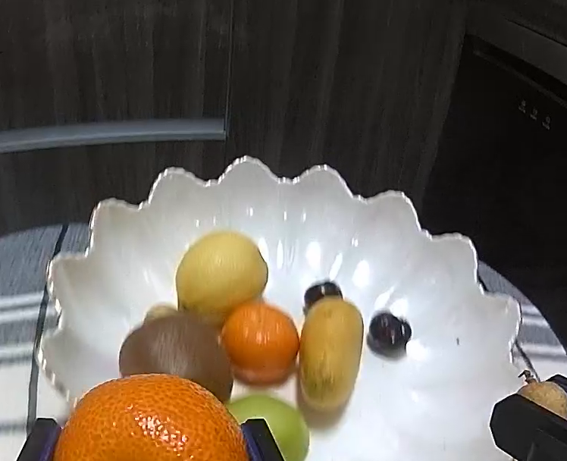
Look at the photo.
Relative to point (101, 23), point (290, 94) is further back by 6.1 inches.
Point (190, 125) and point (79, 66) differ in depth, and the closer of them is point (79, 66).
Point (440, 241) is at a depth of 13.0 inches.
